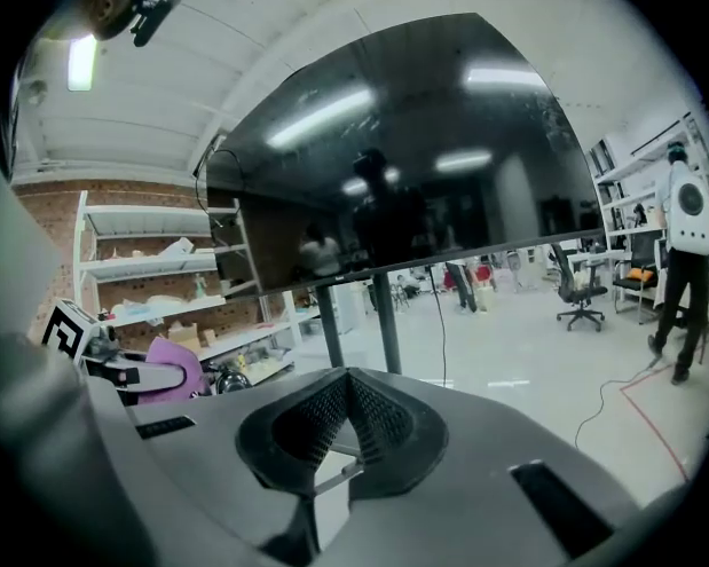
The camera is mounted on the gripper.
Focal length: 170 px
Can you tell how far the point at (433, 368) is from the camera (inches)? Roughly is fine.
61 inches

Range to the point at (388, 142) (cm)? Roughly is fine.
29 centimetres

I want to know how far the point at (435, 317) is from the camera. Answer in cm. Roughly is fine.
309 centimetres

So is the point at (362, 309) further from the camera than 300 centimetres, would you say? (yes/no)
yes

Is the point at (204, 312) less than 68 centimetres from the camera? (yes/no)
no

